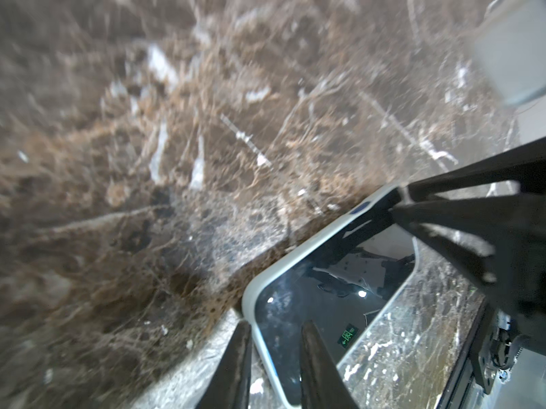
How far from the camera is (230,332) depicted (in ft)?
0.373

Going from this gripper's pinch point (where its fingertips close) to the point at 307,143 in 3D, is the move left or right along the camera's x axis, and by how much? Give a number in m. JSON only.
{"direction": "right", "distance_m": 0.021}

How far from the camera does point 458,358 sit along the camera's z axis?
25.9 cm

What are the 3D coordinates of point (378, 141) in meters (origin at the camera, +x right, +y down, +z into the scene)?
(0.083, -0.046, 0.178)

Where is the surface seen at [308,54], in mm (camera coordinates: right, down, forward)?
(22, -86, 141)

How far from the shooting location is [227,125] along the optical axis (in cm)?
11.3

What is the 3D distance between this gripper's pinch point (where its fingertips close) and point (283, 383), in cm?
4.2

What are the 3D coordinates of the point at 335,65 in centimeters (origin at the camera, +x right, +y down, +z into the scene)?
(4.2, -8.7, 15.3)

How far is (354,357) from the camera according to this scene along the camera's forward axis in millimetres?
163

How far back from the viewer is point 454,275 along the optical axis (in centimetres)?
25.4

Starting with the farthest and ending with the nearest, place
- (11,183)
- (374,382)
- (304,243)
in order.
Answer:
(374,382), (304,243), (11,183)

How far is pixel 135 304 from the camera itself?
0.093 m

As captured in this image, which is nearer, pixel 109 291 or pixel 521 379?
pixel 109 291

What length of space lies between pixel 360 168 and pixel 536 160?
86mm

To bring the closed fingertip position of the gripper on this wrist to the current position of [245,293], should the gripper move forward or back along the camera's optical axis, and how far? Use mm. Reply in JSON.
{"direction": "forward", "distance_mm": 21}

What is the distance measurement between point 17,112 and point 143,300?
0.074 meters

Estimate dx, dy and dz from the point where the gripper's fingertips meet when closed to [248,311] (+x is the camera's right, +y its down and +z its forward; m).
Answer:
(-0.011, -0.003, 0.015)

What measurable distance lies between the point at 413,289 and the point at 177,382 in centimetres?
19.9

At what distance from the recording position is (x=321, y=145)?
5.75 inches

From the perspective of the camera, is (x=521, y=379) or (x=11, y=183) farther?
(x=521, y=379)

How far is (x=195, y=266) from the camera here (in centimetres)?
10.5

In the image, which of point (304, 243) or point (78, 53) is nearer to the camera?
point (78, 53)

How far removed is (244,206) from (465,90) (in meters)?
0.312

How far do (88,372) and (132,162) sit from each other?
7.5 centimetres

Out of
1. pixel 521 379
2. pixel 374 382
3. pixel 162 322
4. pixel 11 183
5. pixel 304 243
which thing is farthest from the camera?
pixel 521 379

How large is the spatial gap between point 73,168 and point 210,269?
0.064m

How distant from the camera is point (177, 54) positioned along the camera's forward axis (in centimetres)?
10.1
